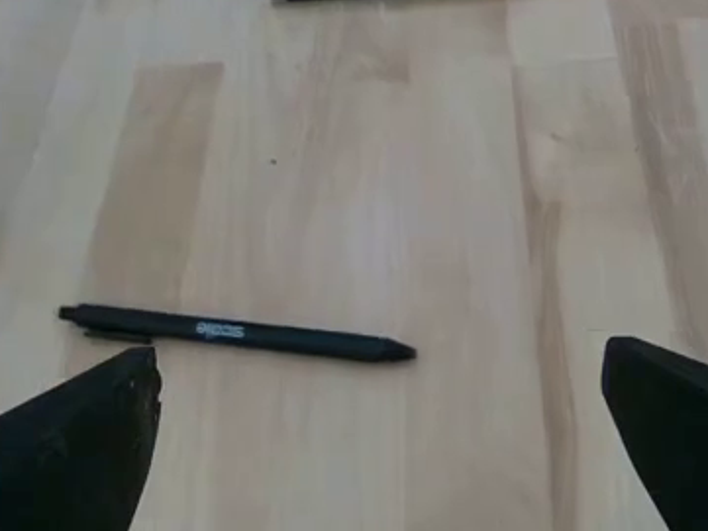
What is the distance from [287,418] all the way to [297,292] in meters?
0.05

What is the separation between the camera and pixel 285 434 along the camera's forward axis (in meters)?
0.23

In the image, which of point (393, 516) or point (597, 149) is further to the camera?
point (597, 149)

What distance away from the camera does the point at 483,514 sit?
20.8 centimetres

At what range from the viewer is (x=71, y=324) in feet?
0.85

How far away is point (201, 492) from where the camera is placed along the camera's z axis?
0.728 feet

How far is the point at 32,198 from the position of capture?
0.970 ft

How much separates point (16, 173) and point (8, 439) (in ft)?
0.91

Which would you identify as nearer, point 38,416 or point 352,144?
point 38,416

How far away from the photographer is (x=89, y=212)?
28.7 centimetres

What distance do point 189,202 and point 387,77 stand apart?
11.0cm

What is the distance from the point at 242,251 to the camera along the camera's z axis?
266 mm

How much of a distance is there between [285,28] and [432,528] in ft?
0.81

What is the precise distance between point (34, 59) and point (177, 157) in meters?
0.12

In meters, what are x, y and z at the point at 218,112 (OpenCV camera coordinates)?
(-0.066, -0.074, 0.304)

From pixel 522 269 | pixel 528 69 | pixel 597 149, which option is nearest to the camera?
pixel 522 269

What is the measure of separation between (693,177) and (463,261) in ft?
0.32

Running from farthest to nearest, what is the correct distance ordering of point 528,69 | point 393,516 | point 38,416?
point 528,69 > point 393,516 > point 38,416

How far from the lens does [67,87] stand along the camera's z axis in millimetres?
328

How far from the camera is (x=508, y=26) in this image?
12.01 inches

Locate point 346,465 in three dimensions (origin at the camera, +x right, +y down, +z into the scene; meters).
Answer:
(-0.003, 0.069, 0.221)

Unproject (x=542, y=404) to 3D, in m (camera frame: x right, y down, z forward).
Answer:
(0.064, 0.048, 0.222)

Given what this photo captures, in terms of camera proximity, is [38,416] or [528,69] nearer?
[38,416]
